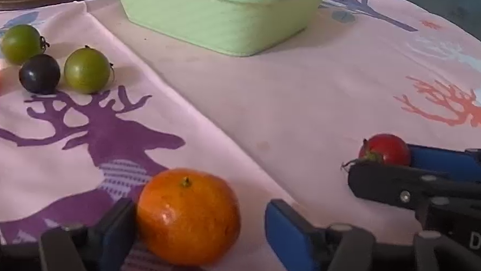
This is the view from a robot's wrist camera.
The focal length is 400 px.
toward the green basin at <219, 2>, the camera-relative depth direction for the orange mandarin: farther
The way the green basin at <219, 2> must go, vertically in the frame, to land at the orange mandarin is down.
